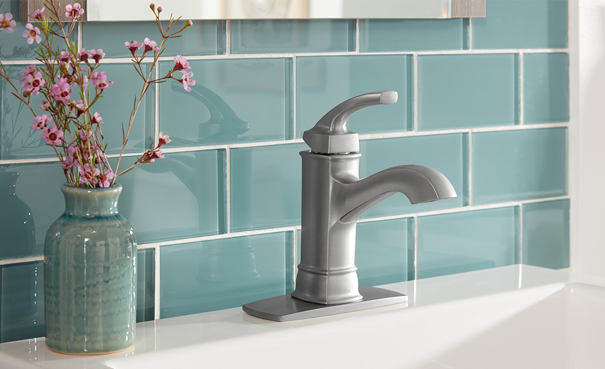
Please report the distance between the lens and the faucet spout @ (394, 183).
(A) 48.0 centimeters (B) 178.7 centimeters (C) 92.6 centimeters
C
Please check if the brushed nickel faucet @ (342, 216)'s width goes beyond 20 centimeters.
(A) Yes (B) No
B
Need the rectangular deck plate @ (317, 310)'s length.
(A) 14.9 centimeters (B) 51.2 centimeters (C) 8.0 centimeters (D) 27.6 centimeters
A
